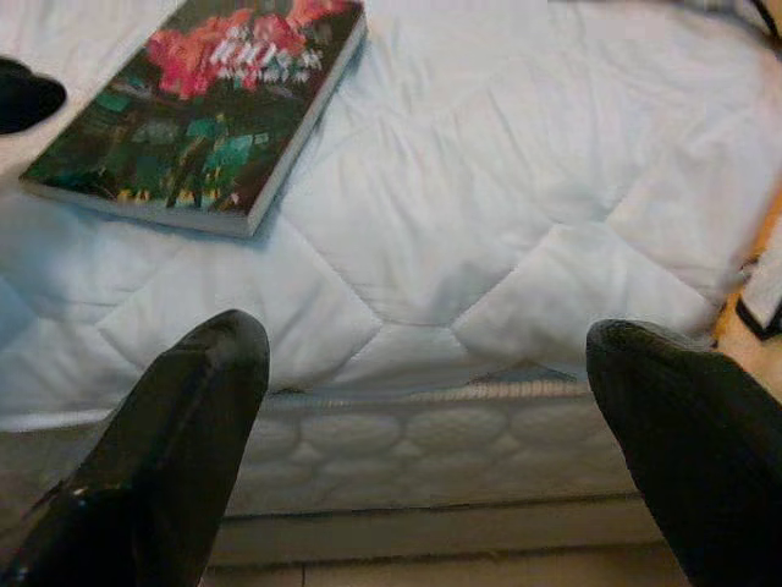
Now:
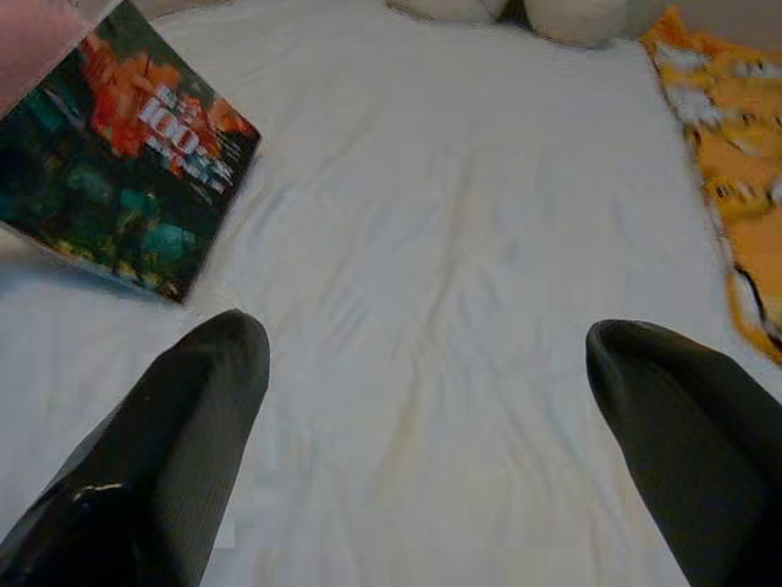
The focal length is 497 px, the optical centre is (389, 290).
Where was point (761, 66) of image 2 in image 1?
out of view
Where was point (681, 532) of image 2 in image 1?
on the gripper
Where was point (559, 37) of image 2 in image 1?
out of view
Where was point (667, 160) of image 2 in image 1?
out of view
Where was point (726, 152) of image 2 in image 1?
out of view
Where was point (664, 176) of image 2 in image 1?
out of view
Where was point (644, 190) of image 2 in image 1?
out of view
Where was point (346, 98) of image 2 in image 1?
out of view
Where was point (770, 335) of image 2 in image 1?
out of view
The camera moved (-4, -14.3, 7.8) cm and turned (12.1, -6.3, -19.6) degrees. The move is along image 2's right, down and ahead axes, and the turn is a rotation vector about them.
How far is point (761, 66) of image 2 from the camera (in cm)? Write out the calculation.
Match in image 1: out of view, so can't triangulate
Depth by eye ≈ 89.4 cm
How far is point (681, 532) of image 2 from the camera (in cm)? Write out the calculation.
Match in image 1: it moves with the camera, so can't triangulate
Depth by eye ≈ 7.5 cm
